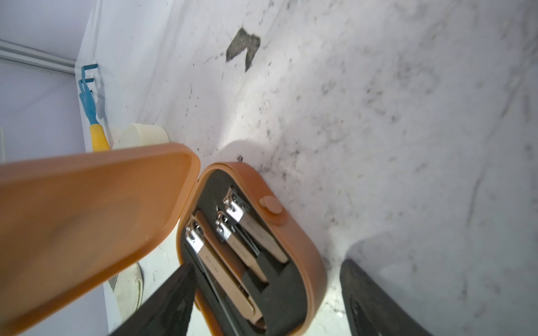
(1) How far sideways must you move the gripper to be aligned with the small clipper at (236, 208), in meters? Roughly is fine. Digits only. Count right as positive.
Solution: -0.02
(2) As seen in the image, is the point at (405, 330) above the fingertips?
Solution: no
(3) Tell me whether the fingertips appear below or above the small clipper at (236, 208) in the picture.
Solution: below
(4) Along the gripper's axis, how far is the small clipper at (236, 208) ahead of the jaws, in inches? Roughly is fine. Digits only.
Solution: 1
